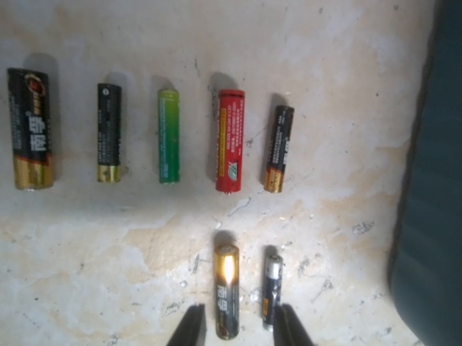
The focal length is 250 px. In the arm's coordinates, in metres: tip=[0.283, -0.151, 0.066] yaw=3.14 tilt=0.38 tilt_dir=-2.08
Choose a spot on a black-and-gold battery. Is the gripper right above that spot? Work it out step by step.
Black-and-gold battery: pixel (226, 252)
Going straight down, the gripper lands at: (231, 262)
Offset right in the image ≈ -0.003 m
Offset up in the image ≈ 0.004 m
Image right, in the arm's axes = (cos(yaw), sin(yaw)) = (cos(3.14), sin(3.14)) = (-1.000, 0.002)
Image up, in the arm's axes = (-sin(yaw), cos(yaw)) = (-0.002, -1.000)
Move = offset right × image right + offset up × image up = -0.003 × (-1.000, 0.002) + 0.004 × (-0.002, -1.000) = (0.003, -0.004) m
New position = tip + move = (0.283, -0.151) + (0.003, -0.004) = (0.286, -0.155) m
Length of the move = √(0.003² + (-0.004)²) = 0.005 m
Lined up (within 0.02 m)? 0.005 < 0.02, so yes
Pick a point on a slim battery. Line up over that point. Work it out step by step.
Slim battery: pixel (168, 98)
Going straight down, the gripper lands at: (231, 262)
Offset right in the image ≈ -0.029 m
Offset up in the image ≈ 0.079 m
Image right, in the arm's axes = (cos(yaw), sin(yaw)) = (cos(3.14), sin(3.14)) = (-1.000, 0.002)
Image up, in the arm's axes = (-sin(yaw), cos(yaw)) = (-0.002, -1.000)
Move = offset right × image right + offset up × image up = -0.029 × (-1.000, 0.002) + 0.079 × (-0.002, -1.000) = (0.029, -0.079) m
New position = tip + move = (0.283, -0.151) + (0.029, -0.079) = (0.312, -0.230) m
Length of the move = √(0.029² + (-0.079)²) = 0.084 m
Lined up before moving (within 0.02 m)? 0.084 ≥ 0.02, so no
